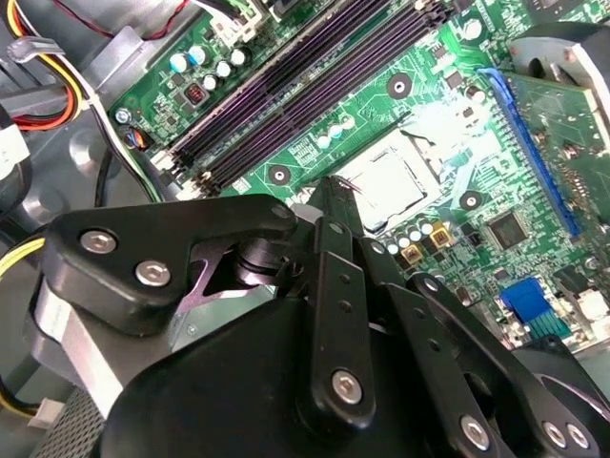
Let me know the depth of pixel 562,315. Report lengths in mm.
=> approximately 217 millimetres
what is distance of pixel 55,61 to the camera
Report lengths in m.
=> approximately 0.163 metres
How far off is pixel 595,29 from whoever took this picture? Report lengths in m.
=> approximately 0.113 metres
